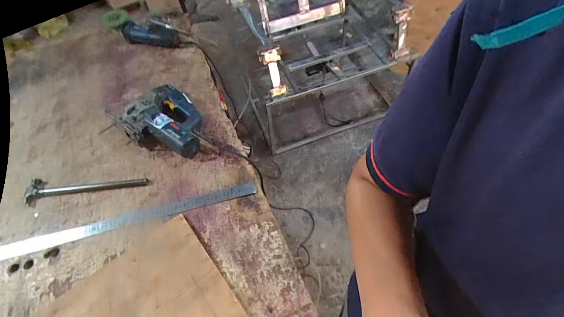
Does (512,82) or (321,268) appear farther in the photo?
(321,268)

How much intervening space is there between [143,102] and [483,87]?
0.81 m

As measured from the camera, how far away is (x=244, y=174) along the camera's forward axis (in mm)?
753

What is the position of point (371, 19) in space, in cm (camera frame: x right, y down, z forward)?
(62.0, -96.0, 209.5)

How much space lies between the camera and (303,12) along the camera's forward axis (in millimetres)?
1521

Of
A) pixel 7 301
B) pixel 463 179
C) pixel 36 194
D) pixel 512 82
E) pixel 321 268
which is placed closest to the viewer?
pixel 512 82

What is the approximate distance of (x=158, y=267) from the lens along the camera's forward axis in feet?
2.08

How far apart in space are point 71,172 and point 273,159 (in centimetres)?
99.1

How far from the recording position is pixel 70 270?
648 mm

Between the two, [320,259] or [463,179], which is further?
[320,259]

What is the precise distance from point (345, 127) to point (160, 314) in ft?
4.23

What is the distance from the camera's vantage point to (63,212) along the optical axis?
0.72m

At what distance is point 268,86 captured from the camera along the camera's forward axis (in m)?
1.93

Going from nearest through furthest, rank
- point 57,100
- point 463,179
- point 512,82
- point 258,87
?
point 512,82 → point 463,179 → point 57,100 → point 258,87

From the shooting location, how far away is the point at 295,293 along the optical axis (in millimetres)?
600

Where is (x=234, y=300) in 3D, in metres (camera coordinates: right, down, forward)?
(-0.093, 0.278, 0.593)

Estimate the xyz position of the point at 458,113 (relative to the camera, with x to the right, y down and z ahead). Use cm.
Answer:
(12.3, -3.2, 21.1)

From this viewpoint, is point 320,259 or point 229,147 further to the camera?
point 320,259

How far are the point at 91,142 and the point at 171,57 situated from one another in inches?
15.18

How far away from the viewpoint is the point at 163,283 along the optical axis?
0.61 meters

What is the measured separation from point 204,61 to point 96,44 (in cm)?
43.6

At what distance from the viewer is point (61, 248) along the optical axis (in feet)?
2.23

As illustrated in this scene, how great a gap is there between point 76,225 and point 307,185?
3.271 ft
